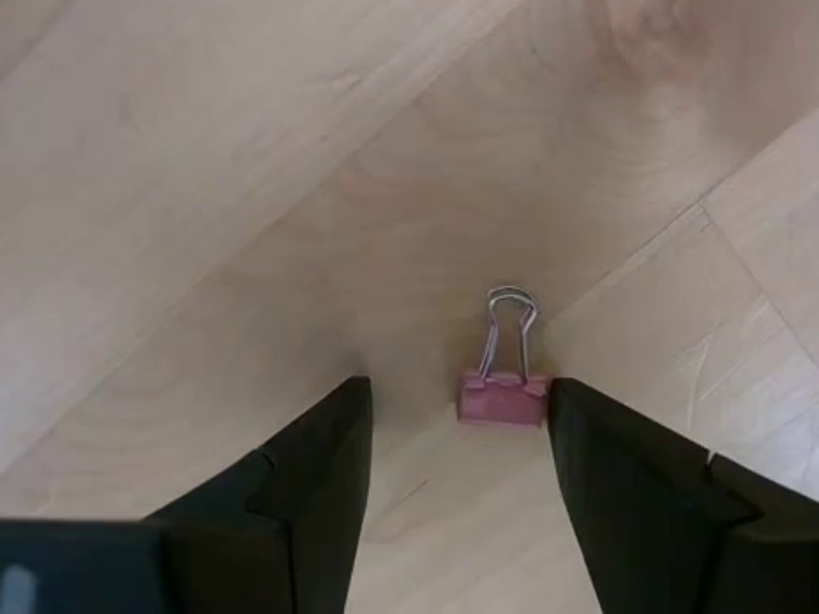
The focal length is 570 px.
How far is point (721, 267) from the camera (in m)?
0.106
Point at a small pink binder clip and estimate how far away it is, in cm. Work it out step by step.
Location: (502, 396)
Edges: (499, 424), (514, 285)
Apparent span = sqrt((514 - 499)**2 + (424 - 285)**2) = 140 px
True span ~ 2.7 cm
Distance = focal length * true span / apparent span = 570 * 2.7 / 140 = 11.0 cm
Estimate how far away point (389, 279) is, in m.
0.104
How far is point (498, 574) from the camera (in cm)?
12.1
